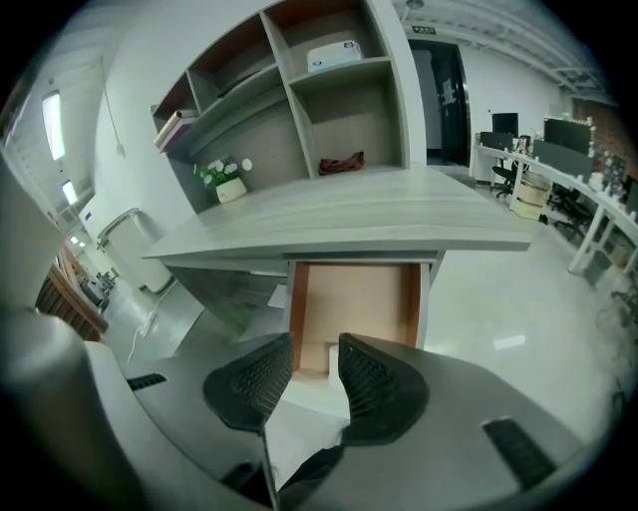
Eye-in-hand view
Locate the potted plant with one point.
Answer: (228,180)
What depth would a depth sensor at the camera report for the grey desktop seen at (398,216)?
Answer: ~13.1 cm
Which one is farther, camera-wise: the point at (281,233) or the desk drawer?
Answer: the desk drawer
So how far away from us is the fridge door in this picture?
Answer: no fridge door visible
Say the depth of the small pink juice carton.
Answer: not in frame
How far away does the point at (241,168) sit from the point where this was shot?
Answer: ~53.2 cm
